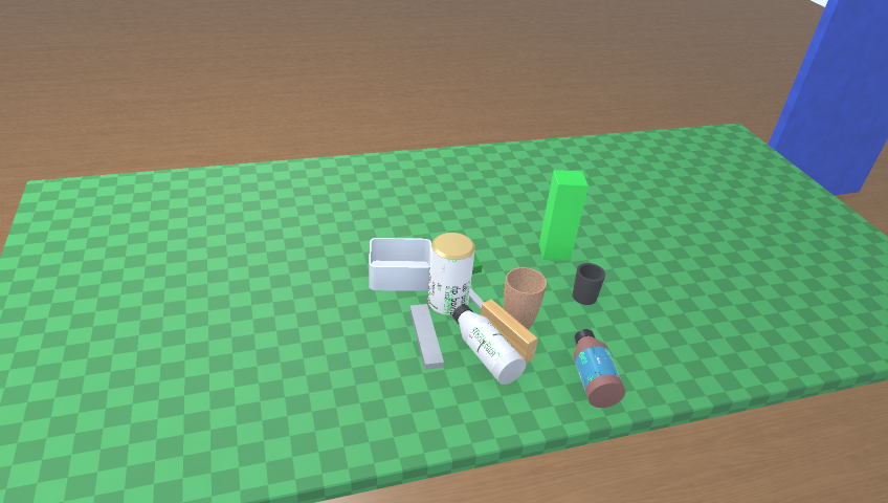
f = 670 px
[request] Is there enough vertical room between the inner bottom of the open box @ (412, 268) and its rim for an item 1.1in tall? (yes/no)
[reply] yes
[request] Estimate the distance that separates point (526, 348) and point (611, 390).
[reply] 5.2in
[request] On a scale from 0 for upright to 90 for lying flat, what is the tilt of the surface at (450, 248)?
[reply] 90°
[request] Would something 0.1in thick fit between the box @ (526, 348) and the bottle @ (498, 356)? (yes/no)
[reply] yes
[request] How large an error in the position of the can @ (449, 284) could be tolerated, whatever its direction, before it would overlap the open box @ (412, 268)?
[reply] 0.4in
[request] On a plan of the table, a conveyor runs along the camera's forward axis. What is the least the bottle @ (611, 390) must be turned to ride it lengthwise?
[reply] 10°
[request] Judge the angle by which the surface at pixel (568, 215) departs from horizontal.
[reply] 90°
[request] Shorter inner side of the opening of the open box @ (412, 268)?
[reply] 2.9in
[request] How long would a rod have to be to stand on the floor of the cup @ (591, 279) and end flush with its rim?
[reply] 2.0in
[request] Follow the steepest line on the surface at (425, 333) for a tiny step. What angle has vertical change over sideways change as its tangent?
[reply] 0°
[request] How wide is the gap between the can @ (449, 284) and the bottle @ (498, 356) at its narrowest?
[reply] 0.6in
